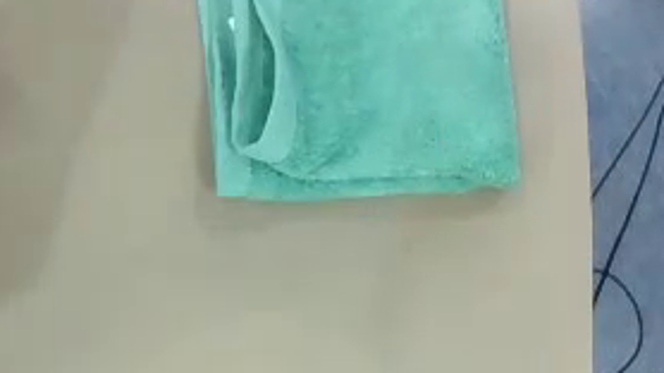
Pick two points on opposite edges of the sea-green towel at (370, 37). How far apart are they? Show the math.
Real size: about 17.4 cm
Opposite edges: (206, 54), (503, 24)
Size in the image = sqrt((503 - 206)^2 + (54 - 24)^2) = 299 px
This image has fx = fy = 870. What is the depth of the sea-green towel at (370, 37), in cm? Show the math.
Depth = focal length * real size / size in the image = 870 * 17.4 / 299 = 50.6 cm
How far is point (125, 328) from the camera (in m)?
0.507
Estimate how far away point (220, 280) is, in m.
0.503
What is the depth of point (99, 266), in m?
0.511
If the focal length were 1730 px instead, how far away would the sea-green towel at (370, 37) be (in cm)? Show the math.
Depth = focal length * real size / size in the image = 1730 * 17.4 / 299 = 100.7 cm
